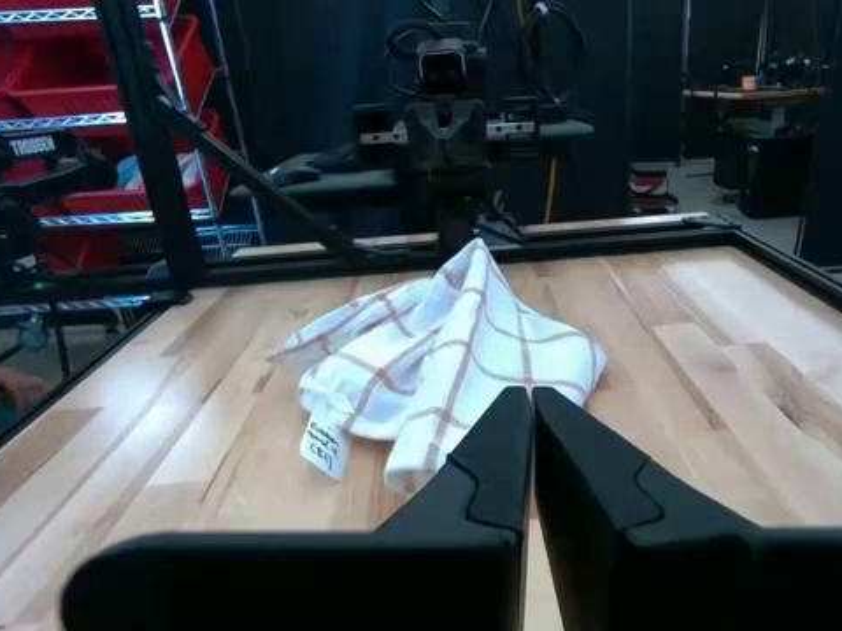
In which direction and by how much should the end effector translate sideways to align with the small white label? Use centimeters. Just the number. Use signs: + is left. 11.8
Would the small white label remain out ahead of the end effector after it moves 10 cm forward? Reply YES or NO. YES
Does the hand have to go higher or lower in its camera image to point at the small white label? down
